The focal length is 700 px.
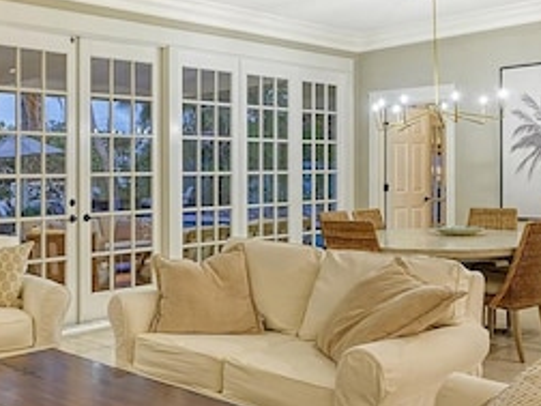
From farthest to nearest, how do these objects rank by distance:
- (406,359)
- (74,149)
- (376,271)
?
(74,149)
(376,271)
(406,359)

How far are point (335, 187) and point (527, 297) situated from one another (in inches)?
127

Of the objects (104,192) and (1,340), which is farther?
(104,192)

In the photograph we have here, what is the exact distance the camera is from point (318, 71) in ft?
24.1

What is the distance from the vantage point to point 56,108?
4952 mm

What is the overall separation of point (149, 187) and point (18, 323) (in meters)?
2.31

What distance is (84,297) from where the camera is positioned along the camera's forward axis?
5.19 meters

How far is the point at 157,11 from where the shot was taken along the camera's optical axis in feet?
18.3

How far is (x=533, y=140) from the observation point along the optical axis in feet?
22.2

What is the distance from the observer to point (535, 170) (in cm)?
678

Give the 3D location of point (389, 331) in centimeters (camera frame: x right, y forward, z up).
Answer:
(42, 279, -48)

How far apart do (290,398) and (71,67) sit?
3245 mm

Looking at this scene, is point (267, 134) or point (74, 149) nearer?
point (74, 149)

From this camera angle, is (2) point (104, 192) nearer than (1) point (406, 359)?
No

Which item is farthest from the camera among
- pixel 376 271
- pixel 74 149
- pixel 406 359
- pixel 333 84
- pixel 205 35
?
pixel 333 84

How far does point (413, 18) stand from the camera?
6987 millimetres

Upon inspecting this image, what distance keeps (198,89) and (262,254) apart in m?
2.80

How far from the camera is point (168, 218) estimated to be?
19.1ft

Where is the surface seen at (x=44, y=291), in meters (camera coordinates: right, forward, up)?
(-1.24, 3.71, -0.49)

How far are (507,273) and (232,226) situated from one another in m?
2.51

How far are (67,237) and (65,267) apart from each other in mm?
225

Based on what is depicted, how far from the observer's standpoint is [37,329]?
3672 mm

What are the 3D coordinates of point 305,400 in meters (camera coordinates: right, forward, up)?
(0.11, 2.73, -0.73)
